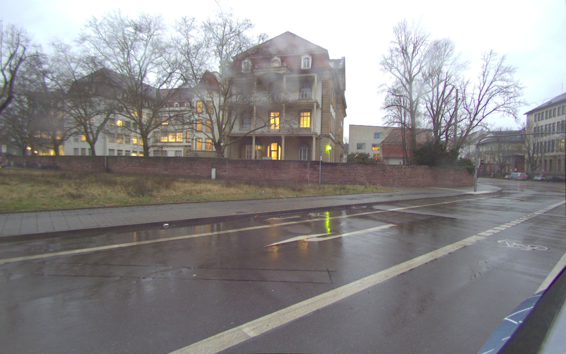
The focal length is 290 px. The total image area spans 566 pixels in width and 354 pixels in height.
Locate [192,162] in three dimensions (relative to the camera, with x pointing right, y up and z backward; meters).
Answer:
(-10.09, 1.18, -34.24)

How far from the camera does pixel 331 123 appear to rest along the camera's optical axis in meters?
46.4

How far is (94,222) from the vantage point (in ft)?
25.2

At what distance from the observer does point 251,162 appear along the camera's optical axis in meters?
32.1

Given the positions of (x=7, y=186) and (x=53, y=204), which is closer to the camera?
(x=53, y=204)

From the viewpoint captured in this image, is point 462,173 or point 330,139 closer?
point 462,173

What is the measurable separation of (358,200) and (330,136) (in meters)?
28.9

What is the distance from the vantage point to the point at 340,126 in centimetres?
5625

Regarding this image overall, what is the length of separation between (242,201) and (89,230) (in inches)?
251

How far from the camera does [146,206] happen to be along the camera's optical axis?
1040 centimetres

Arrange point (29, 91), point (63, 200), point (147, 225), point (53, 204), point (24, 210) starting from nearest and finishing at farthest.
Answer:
1. point (147, 225)
2. point (24, 210)
3. point (53, 204)
4. point (63, 200)
5. point (29, 91)

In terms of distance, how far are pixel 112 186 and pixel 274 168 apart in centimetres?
1879

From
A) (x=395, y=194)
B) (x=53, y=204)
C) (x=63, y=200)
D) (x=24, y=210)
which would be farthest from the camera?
(x=395, y=194)

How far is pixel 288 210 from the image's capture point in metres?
11.3

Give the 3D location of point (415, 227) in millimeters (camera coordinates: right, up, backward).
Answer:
(3930, -1488, -8456)

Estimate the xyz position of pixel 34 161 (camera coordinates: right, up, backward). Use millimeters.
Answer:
(-42760, 2070, -51047)

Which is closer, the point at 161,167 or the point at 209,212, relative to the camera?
the point at 209,212

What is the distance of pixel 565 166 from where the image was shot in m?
72.5

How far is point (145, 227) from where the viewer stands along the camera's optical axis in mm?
7901

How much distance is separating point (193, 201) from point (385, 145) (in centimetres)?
6348

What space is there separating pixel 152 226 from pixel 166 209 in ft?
6.55

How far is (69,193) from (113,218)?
13.0ft

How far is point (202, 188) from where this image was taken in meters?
15.2
